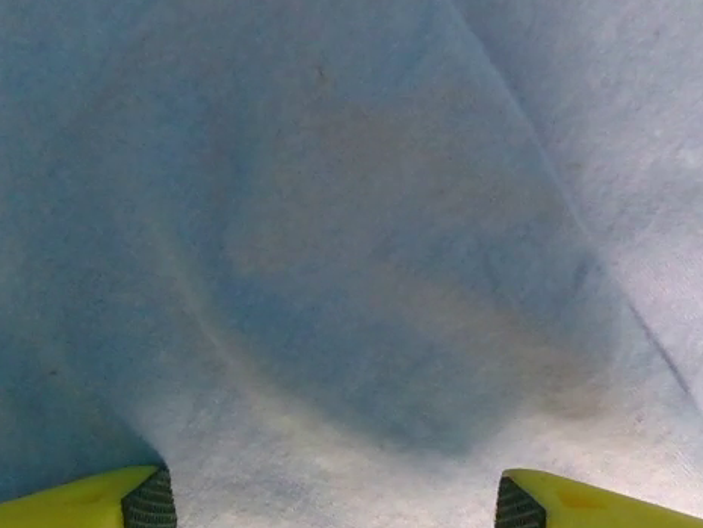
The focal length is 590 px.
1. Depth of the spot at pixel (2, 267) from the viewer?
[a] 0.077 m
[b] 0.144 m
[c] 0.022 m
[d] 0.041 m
a
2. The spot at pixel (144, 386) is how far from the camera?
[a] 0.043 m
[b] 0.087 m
b
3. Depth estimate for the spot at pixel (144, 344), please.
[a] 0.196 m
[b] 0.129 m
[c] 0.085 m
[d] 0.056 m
c
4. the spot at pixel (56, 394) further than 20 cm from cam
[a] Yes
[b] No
b
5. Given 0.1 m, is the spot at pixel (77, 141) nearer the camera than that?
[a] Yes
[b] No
a
